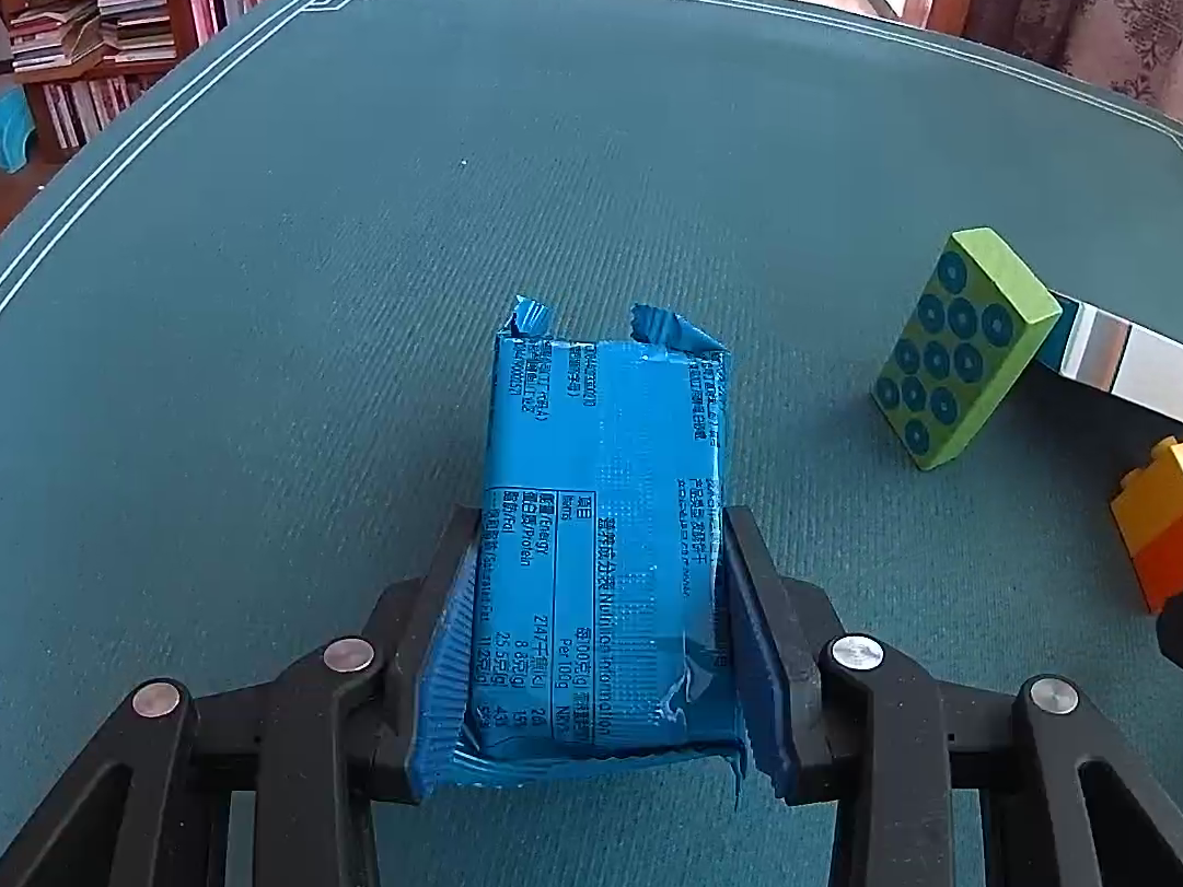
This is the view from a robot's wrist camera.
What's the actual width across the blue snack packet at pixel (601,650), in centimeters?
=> 4 cm
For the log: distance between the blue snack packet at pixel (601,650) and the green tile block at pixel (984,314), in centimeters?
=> 11 cm
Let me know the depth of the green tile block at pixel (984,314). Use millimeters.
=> 132 mm
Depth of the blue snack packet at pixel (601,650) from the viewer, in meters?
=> 0.10 m
